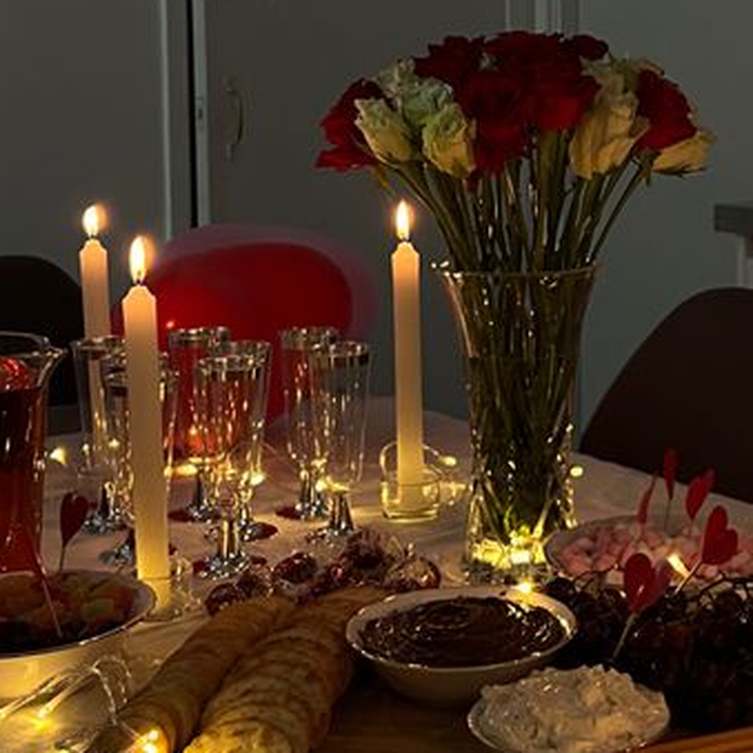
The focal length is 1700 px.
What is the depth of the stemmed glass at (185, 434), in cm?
127.3
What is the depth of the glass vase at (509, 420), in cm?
116.5
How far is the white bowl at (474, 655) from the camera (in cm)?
89.5
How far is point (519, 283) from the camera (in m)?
1.151
